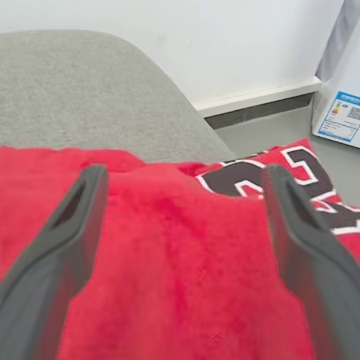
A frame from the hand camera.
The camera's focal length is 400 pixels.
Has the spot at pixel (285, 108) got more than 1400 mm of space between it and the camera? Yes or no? no
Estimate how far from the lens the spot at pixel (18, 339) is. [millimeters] Somewhere near 65 mm.
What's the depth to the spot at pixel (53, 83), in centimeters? 29.8 cm or so.
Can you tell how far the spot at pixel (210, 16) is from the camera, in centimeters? Depth: 60.2 cm.
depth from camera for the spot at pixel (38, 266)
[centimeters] 7.7 cm, roughly.
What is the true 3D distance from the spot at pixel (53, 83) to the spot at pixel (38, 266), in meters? It comes to 0.250 m.
